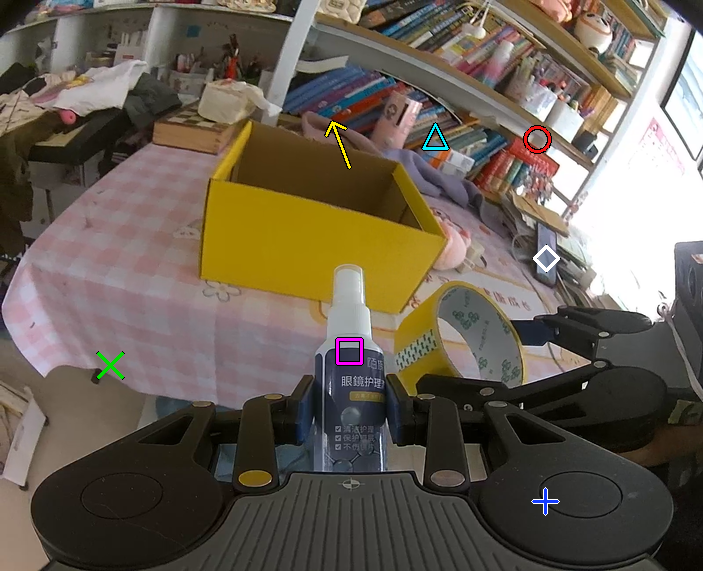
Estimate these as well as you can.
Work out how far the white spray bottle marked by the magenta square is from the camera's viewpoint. approx. 136 millimeters
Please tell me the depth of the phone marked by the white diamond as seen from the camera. approx. 697 millimeters
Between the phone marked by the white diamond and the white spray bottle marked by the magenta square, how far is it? approx. 746 millimeters
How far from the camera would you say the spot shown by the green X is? approx. 357 millimeters
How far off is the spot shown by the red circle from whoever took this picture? approx. 992 millimeters
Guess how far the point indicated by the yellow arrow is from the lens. approx. 666 millimeters
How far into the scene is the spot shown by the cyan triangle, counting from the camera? approx. 802 millimeters
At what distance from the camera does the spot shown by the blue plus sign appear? approx. 47 millimeters
